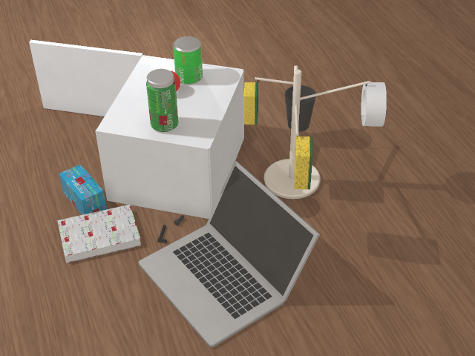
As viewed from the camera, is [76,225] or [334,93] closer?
[76,225]

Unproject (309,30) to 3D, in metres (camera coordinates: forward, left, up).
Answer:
(2.745, -0.256, 0.524)

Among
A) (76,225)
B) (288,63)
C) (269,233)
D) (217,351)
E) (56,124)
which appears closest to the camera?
(217,351)

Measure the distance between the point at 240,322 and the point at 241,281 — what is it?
0.123m

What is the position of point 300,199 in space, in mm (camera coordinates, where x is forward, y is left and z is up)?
(2110, -171, -60)

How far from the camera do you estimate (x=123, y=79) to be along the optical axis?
7.446 ft

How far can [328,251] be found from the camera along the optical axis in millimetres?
1970

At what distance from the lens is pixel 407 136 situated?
230.7cm

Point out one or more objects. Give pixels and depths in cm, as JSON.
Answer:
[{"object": "can", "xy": [188, 59], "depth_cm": 203.5}, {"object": "sponge", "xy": [251, 103], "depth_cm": 192.4}]

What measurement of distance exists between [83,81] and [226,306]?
2.874 feet

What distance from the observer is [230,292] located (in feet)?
6.098

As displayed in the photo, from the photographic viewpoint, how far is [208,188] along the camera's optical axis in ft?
6.510

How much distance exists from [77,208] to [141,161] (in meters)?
0.246

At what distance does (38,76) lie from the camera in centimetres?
233.4

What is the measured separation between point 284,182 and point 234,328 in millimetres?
512

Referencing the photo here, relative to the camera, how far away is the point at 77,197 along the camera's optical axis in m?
2.036

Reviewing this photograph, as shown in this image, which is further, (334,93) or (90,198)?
(334,93)

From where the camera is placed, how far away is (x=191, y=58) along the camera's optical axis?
6.679ft
